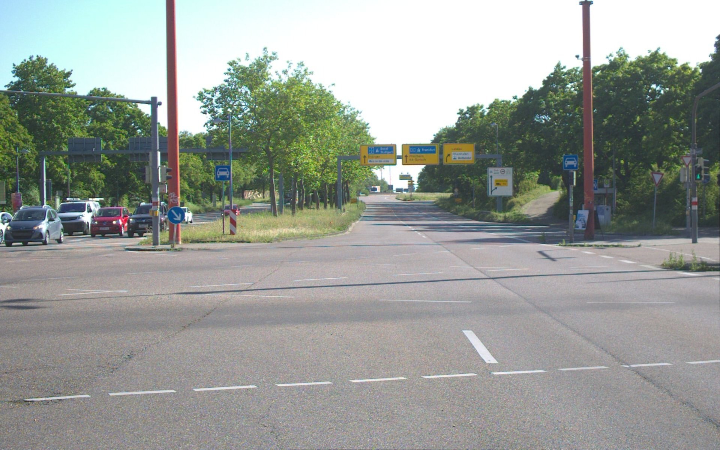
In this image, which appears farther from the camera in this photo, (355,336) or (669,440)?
(355,336)

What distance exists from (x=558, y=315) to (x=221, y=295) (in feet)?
20.0

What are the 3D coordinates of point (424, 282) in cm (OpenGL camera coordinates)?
(131, -120, -2520)

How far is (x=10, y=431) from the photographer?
29.2 feet

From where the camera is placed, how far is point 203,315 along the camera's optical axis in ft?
58.0

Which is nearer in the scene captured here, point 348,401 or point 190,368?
point 348,401

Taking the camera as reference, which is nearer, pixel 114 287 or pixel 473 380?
pixel 473 380

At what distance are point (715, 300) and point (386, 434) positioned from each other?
12421 mm

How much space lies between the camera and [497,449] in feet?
27.0

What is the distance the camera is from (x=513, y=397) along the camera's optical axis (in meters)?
10.5

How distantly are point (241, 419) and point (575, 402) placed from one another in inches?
108

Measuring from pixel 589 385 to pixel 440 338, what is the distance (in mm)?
3913

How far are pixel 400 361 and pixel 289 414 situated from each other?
3.22 meters

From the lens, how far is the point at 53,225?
51.0 meters

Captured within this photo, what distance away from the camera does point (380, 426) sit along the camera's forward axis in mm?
9067

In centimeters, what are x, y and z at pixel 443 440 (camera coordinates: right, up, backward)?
(57, -145, -854)

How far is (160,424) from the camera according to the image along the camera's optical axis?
9.14 metres

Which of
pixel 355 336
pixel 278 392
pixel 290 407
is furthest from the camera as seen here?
pixel 355 336

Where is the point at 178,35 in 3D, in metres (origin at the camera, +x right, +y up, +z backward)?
(-6.68, 6.86, -47.89)

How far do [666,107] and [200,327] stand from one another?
59.8 m

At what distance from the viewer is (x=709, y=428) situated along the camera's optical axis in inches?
355

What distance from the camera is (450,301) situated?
20.1m

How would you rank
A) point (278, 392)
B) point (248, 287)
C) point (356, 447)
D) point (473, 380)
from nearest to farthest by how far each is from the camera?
1. point (356, 447)
2. point (278, 392)
3. point (473, 380)
4. point (248, 287)
